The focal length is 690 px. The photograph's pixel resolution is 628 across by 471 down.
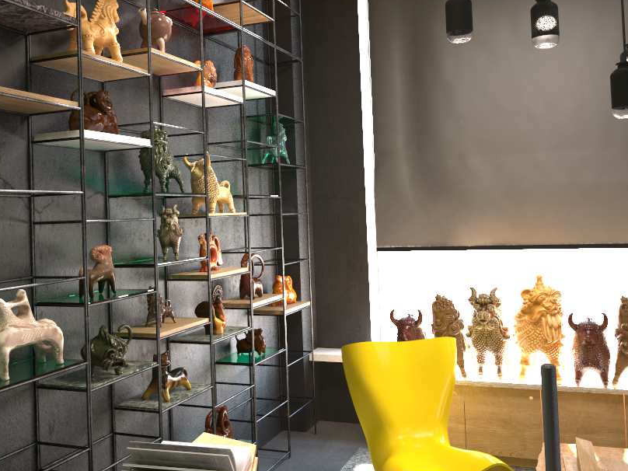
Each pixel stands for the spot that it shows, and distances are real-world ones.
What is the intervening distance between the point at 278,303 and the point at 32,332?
2.42 metres

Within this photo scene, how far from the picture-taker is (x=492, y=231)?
16.1 ft

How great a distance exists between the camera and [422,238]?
16.7 ft

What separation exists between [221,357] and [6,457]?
177cm

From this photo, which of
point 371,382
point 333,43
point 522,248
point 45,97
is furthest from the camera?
point 333,43

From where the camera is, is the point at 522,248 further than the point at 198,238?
Yes

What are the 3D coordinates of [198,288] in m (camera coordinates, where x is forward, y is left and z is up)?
(4.08, 0.68, -0.31)

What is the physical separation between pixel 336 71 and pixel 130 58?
2282mm

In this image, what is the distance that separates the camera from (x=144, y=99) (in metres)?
3.58

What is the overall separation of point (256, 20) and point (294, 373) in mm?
2554

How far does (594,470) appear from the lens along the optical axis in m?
3.28

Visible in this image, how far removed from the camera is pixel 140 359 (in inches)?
139

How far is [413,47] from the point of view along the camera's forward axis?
16.5 feet

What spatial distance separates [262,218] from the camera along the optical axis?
4.94 m

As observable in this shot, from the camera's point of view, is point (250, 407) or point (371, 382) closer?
point (371, 382)

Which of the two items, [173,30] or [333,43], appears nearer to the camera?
[173,30]

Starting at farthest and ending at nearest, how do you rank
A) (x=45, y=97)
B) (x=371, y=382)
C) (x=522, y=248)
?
(x=522, y=248), (x=371, y=382), (x=45, y=97)

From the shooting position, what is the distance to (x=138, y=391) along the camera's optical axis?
3504 mm

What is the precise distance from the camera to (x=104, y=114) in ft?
9.68

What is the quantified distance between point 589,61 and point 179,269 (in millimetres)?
3046

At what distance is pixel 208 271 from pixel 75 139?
3.82 ft

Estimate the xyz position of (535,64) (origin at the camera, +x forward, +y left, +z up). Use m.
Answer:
(4.76, -1.54, 1.18)

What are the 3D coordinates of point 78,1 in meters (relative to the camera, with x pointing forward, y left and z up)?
(2.68, 0.95, 0.94)
